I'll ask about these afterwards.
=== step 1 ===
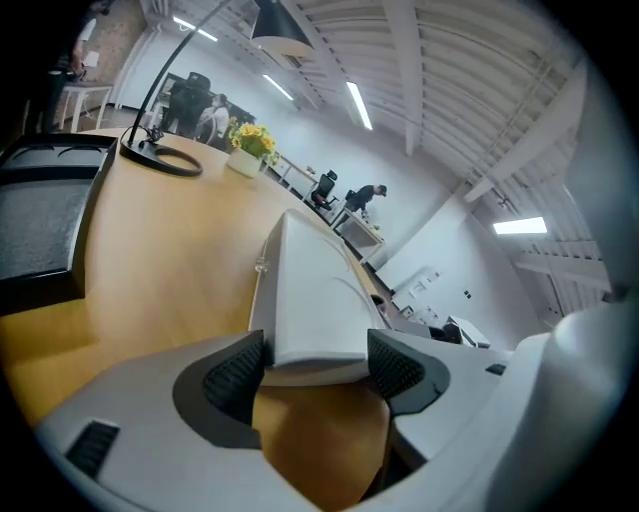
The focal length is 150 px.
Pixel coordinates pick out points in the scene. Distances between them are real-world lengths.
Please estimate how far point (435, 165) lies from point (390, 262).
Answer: The estimated distance from point (390, 262) to point (435, 165) is 8.2 feet.
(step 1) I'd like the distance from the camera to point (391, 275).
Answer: The distance between the lens and point (391, 275) is 10.8 feet.
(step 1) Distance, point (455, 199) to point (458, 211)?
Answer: Measured point to point, point (455, 199) and point (458, 211) are 0.9 feet apart.
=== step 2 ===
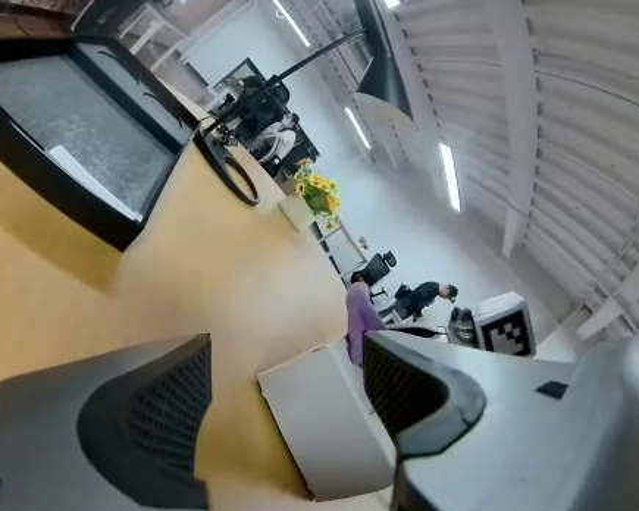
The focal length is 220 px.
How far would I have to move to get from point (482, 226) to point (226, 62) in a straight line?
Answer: The direct distance between point (482, 226) and point (226, 62) works out to 20.2 feet.
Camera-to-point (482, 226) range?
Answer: The depth of point (482, 226) is 11.5 feet.
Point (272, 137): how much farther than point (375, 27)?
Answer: Along the optical axis, point (272, 137) lies beyond point (375, 27) by 5.7 feet.
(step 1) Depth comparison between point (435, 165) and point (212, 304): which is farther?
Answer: Measured from the camera, the farther of point (435, 165) and point (212, 304) is point (435, 165).
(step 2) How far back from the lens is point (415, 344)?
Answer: Relative to the camera, point (415, 344) sits at a depth of 0.3 feet.
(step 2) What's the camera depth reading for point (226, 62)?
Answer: As far as I can tell, point (226, 62) is 11.5 feet from the camera.
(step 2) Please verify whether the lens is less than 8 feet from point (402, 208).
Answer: No.
